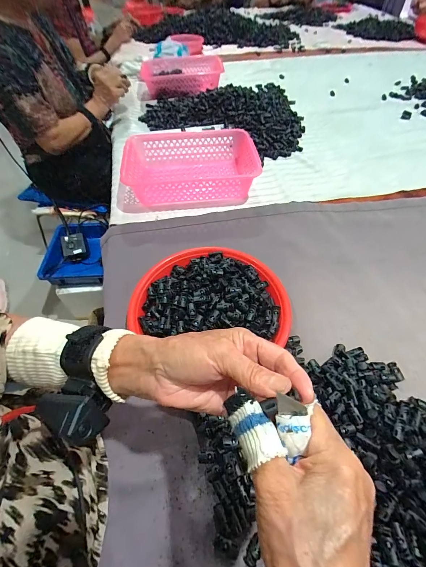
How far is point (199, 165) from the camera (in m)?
0.62
